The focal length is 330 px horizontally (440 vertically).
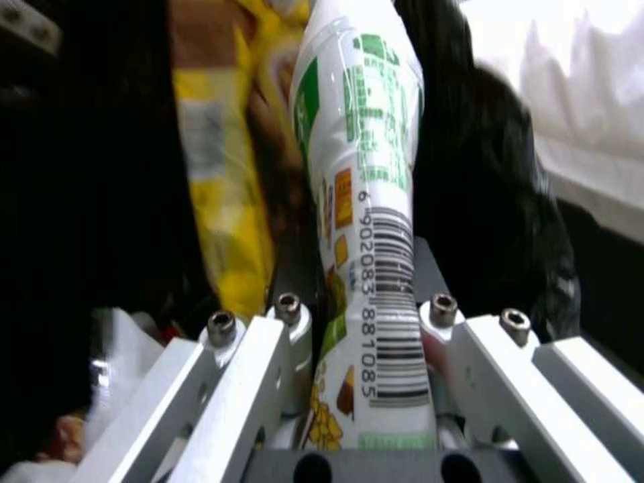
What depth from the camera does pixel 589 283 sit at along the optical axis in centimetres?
49.0

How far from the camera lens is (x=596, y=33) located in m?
0.453

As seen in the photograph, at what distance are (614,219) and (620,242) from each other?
2.7cm

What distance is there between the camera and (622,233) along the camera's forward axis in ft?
1.447

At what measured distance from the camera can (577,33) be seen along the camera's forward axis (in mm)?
477

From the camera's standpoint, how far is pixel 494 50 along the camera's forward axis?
1.982 feet

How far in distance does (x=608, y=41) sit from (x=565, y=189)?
0.153 meters

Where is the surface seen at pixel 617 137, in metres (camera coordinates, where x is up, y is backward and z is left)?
(0.100, -0.413, -0.373)

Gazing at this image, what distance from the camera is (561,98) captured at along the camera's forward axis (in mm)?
475

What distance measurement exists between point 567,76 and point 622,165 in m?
0.128

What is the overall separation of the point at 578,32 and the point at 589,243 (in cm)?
23.4

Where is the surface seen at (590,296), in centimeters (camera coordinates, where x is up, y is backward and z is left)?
(-6.2, -48.9, -40.2)

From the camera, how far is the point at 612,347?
47.4 centimetres

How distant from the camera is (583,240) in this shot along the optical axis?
494mm

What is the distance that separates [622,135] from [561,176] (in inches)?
3.08

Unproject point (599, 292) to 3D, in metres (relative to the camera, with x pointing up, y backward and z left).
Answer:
(-0.055, -0.477, -0.405)

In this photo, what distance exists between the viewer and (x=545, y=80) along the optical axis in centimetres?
50.0

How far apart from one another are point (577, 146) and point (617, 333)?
207mm
